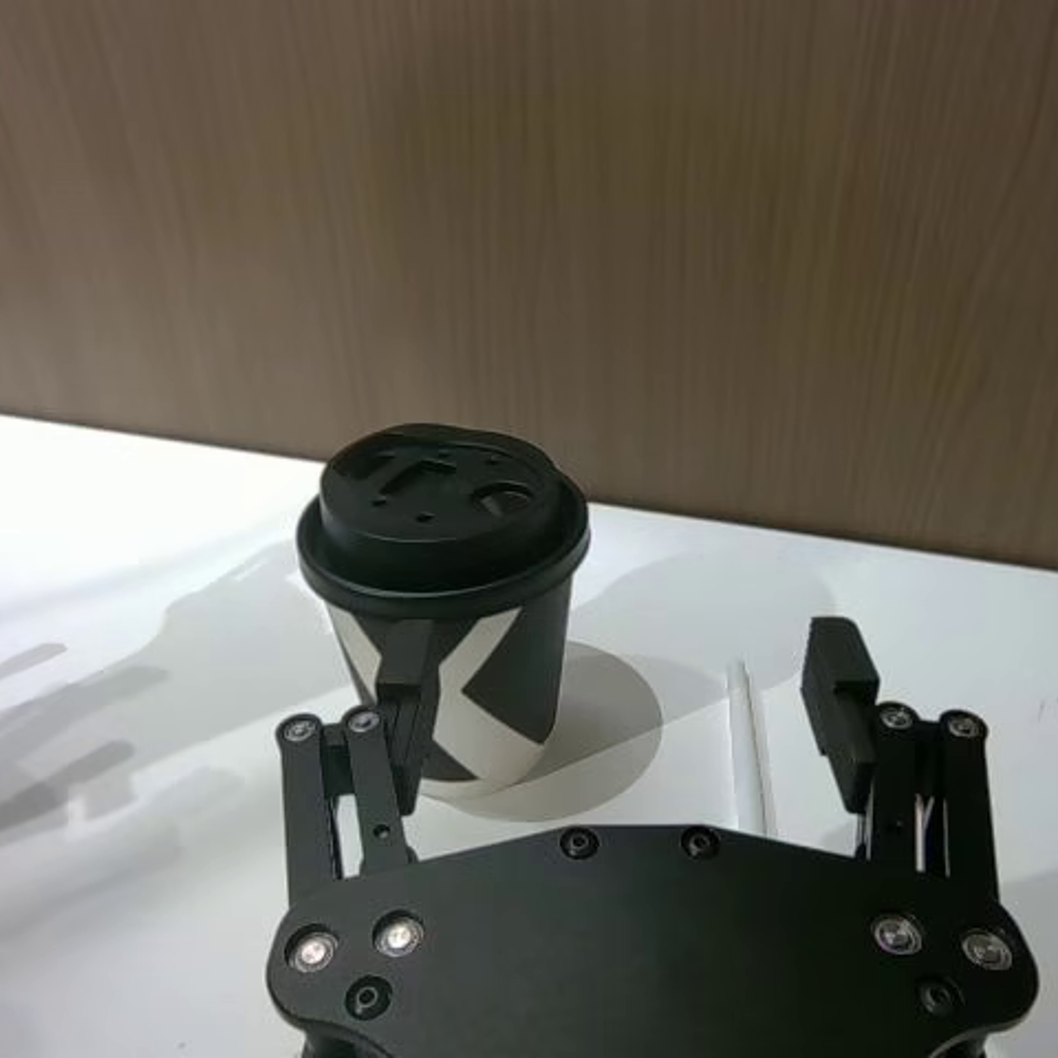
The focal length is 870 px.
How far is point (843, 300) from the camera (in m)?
0.366
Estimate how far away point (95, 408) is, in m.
0.556
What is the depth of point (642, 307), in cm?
39.7
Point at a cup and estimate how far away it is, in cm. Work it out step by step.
Position in the image: (452, 527)
Endpoints: (311, 587), (565, 633)
Apparent span = sqrt((565 - 311)^2 + (633 - 587)^2) = 258 px
True span ≈ 8.1 cm
Distance = focal length * true span / apparent span = 870 * 8.1 / 258 = 27.3 cm
